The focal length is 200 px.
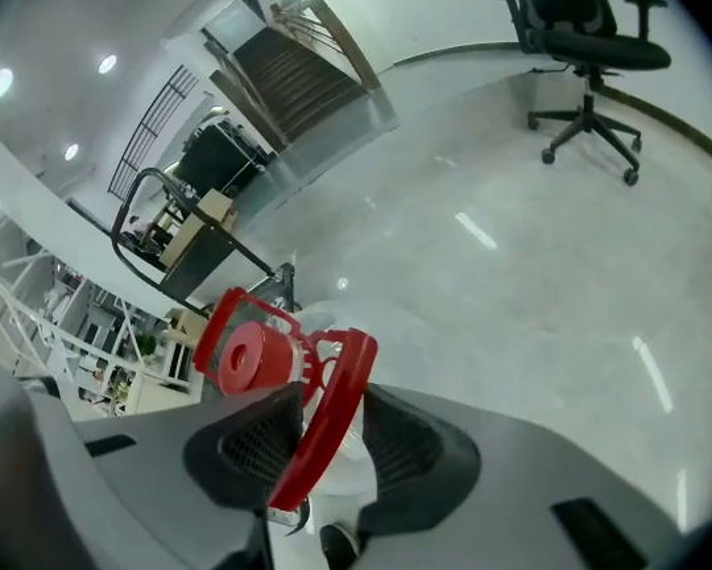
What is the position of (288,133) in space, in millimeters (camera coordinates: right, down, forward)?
(-840, -1984, 2141)

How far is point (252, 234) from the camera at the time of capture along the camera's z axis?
104.5 centimetres

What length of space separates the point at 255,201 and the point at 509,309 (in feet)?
5.34

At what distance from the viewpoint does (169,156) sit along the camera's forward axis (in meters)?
4.32

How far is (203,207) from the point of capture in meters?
1.09

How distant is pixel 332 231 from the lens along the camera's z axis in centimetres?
108.9

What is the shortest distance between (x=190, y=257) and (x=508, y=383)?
1117 mm

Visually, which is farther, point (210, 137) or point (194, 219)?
point (210, 137)

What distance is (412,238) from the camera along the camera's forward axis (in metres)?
0.82

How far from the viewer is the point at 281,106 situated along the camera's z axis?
2167 millimetres

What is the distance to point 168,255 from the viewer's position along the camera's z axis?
1146 mm

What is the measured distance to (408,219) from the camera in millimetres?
876

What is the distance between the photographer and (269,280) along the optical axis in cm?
83.4

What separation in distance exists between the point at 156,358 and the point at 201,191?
194.1 cm

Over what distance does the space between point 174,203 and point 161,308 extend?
2841 mm

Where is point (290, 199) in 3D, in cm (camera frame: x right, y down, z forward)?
(-33.3, -44.6, 95.5)

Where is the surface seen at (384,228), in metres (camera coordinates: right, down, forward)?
(0.136, -0.264, 0.922)

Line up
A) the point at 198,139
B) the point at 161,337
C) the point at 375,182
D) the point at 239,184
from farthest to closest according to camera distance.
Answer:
the point at 239,184 > the point at 198,139 > the point at 161,337 > the point at 375,182

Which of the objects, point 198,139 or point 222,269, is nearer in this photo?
point 222,269

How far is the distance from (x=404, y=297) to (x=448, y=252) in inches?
9.18

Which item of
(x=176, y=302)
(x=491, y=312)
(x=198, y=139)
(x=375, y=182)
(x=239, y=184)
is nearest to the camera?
(x=491, y=312)

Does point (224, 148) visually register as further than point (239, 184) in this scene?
No

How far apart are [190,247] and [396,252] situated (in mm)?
816
